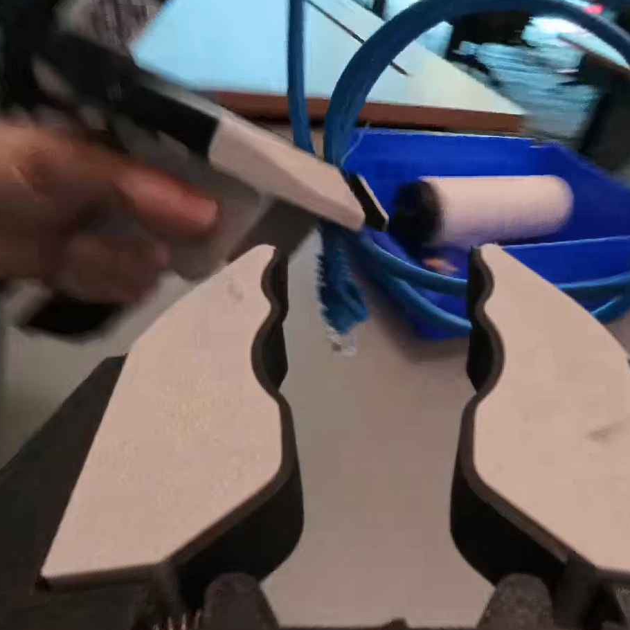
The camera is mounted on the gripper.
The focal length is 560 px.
Check which of the spot at (605,502) and the white roll at (496,203) is farther from the camera.
white roll at (496,203)
Check which of the spot at (30,514) and the spot at (602,293) is farther from the camera.
spot at (602,293)
Check which of the spot at (70,348) and the spot at (563,615) is farther from the camera.
spot at (70,348)
camera to the spot at (32,131) distance pls
Report lengths in cm.
21.4
